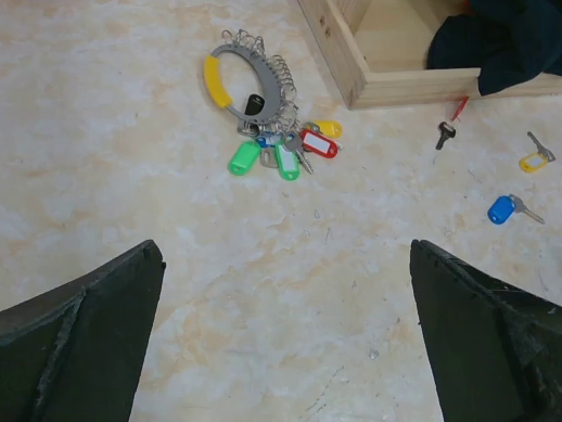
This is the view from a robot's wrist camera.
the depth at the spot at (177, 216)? 40 cm
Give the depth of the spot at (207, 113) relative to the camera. 47 cm
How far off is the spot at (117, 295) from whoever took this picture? 11 cm
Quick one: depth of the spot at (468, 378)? 10 cm
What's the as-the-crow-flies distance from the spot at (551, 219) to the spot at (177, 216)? 45 cm
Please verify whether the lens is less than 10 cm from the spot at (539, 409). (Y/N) Y
